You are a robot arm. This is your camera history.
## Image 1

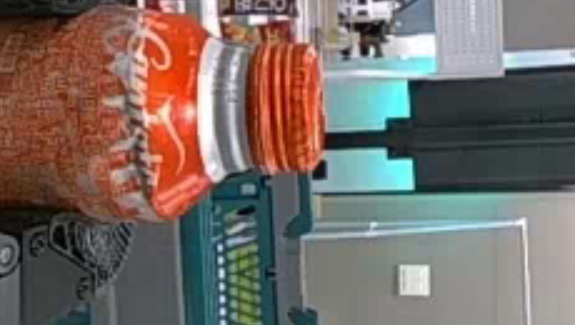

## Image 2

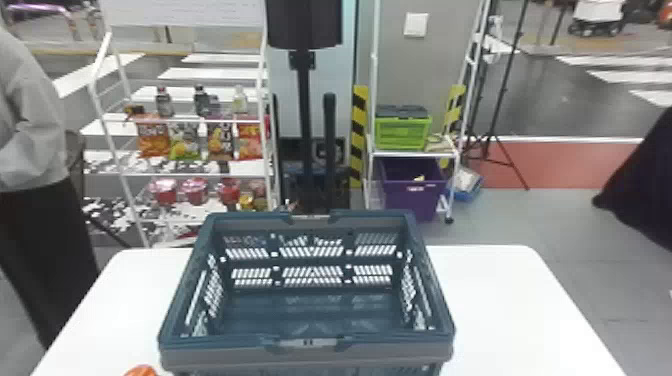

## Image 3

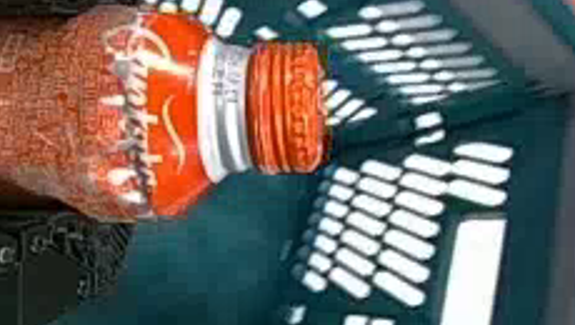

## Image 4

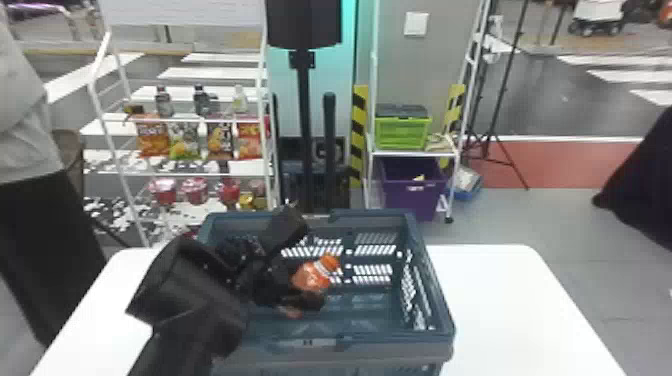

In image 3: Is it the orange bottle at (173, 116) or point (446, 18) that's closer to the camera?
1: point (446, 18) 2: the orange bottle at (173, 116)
2: the orange bottle at (173, 116)
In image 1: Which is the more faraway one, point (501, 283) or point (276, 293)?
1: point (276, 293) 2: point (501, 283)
2: point (501, 283)
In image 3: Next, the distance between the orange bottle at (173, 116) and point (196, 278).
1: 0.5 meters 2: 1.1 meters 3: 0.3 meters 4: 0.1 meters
3: 0.3 meters
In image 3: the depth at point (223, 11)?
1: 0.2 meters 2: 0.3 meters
2: 0.3 meters
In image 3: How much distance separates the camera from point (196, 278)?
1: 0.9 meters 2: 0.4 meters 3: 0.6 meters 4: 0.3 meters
2: 0.4 meters
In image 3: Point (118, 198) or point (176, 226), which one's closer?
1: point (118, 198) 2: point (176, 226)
1: point (118, 198)
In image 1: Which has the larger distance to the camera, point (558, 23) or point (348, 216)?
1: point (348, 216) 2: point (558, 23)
2: point (558, 23)
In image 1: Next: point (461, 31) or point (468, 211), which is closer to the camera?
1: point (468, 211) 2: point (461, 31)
2: point (461, 31)
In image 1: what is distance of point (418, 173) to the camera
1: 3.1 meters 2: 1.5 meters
2: 1.5 meters
